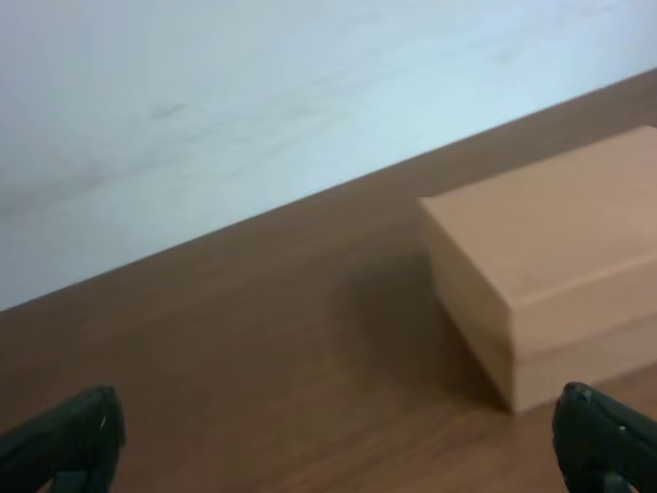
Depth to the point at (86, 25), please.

19.0 inches.

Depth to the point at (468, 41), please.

23.0 inches.

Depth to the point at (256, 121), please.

22.5 inches.

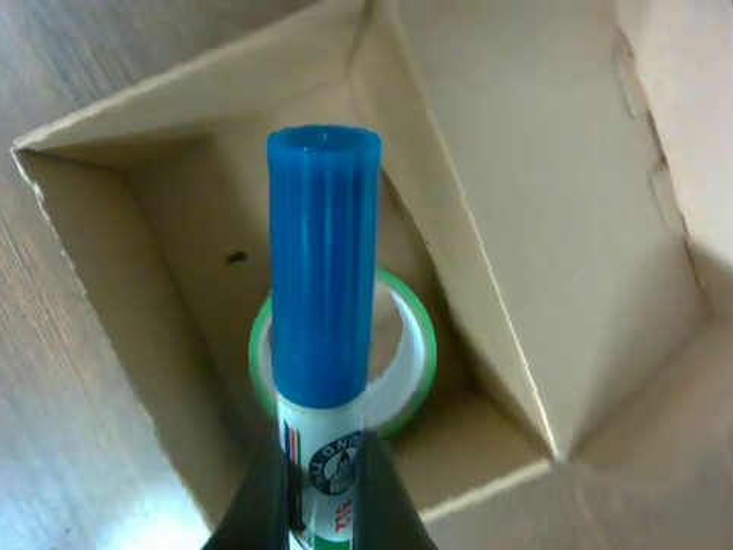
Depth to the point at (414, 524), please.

2.4 inches.

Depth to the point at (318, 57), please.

8.1 inches.

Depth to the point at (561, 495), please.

12.5 inches.

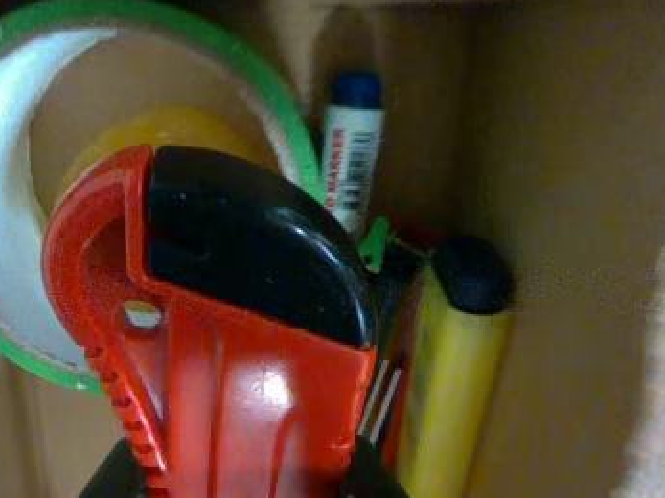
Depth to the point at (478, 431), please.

6.1 inches.

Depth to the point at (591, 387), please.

4.5 inches.

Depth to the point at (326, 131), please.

6.4 inches.

